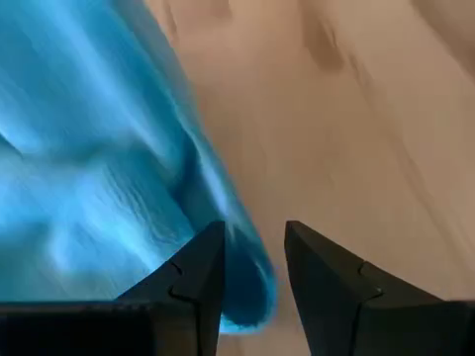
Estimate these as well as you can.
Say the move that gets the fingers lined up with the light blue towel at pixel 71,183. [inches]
3.0 inches to the left and 0.4 inches up in the gripper's frame.
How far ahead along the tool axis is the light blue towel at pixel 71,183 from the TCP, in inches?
1.1 inches from the fingertips.
